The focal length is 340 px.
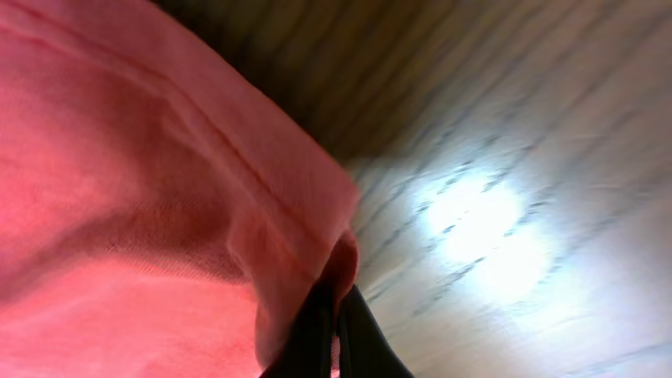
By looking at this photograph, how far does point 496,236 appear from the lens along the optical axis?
85mm

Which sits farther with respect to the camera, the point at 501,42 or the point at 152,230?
the point at 152,230

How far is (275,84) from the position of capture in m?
0.069

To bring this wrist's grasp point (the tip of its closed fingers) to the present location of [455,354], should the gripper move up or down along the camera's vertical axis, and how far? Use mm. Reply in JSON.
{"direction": "down", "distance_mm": 19}

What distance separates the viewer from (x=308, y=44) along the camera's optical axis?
0.065m

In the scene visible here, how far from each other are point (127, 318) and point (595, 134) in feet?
0.423

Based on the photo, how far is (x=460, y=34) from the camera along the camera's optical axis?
0.062 metres

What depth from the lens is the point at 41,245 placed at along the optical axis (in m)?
0.087

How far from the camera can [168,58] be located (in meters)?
0.066

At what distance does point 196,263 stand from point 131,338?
0.141 feet

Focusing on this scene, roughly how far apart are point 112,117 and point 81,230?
0.109ft

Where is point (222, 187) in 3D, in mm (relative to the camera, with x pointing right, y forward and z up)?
(-26, 79, 0)

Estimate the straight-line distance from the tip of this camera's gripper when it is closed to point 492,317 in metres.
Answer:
0.048

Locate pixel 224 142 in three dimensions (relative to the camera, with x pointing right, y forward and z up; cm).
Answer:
(-2.3, 7.3, 1.0)

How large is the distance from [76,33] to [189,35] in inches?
0.85

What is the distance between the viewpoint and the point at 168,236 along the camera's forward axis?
84mm

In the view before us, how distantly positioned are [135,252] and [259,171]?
0.039 m

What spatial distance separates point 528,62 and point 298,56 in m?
0.044

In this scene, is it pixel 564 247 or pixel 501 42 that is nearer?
pixel 501 42

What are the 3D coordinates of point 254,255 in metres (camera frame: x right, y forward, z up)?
(-0.020, 0.085, -0.017)

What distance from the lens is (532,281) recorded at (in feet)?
0.301

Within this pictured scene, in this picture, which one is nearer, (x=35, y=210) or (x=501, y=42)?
(x=501, y=42)

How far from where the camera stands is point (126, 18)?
0.207 feet

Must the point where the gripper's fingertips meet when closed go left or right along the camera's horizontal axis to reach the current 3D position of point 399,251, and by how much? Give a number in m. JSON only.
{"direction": "right", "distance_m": 0.018}

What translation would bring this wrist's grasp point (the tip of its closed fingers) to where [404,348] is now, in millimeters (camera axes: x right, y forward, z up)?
(23, 15, -17)
